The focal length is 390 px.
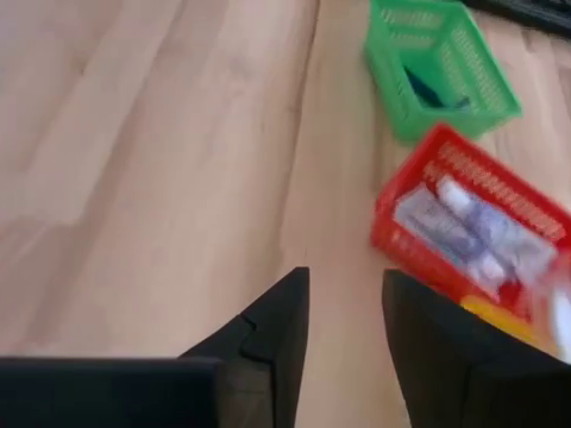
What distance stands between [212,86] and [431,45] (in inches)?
9.77

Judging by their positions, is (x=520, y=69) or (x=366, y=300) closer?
(x=366, y=300)

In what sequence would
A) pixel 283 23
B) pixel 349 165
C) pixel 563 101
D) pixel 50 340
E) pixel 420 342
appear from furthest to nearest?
1. pixel 563 101
2. pixel 283 23
3. pixel 349 165
4. pixel 50 340
5. pixel 420 342

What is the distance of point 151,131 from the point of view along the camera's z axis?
312 mm

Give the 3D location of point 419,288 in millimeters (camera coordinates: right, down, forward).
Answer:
(32, 18, 89)

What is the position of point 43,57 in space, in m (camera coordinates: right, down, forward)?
(-0.194, -0.126, 0.327)

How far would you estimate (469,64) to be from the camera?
14.88 inches

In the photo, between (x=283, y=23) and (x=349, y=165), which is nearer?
(x=349, y=165)

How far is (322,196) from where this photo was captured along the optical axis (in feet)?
1.027

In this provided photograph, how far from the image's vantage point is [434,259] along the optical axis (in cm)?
24.7

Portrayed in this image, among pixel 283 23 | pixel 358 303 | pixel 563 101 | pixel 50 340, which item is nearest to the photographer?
pixel 50 340

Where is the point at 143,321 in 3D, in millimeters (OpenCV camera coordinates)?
(-87, 67, 246)

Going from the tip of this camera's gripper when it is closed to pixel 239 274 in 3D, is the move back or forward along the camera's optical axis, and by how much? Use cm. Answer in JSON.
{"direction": "forward", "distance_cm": 16.3}

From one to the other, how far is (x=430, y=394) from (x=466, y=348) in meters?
0.018

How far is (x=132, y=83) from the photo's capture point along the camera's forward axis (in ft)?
1.086

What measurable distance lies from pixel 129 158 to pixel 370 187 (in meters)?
0.191

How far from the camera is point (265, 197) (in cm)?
30.3

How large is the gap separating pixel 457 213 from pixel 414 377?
248 mm

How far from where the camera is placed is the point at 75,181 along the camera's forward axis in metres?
0.282

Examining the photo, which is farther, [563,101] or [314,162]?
[563,101]

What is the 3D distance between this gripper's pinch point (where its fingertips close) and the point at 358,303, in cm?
17.7

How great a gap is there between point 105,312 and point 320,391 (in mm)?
142

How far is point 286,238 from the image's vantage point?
290 mm

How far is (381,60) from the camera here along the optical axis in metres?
0.363

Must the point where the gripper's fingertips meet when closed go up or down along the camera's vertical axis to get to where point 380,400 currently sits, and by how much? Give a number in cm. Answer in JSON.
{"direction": "down", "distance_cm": 10.3}

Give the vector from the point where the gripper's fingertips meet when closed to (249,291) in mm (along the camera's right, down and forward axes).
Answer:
(-44, 34, 159)
